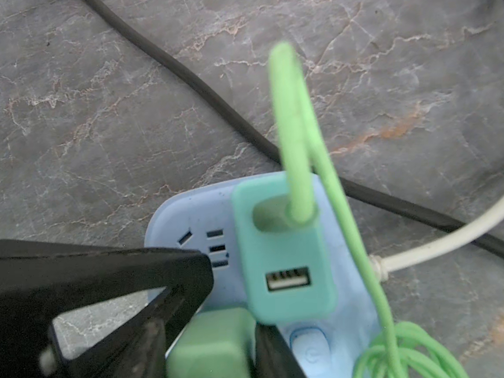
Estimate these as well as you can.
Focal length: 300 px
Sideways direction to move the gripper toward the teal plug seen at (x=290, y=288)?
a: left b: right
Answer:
b
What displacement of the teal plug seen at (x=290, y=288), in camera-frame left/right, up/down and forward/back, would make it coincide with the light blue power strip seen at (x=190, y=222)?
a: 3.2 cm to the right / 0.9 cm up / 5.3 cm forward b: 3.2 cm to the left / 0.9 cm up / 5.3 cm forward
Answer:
b
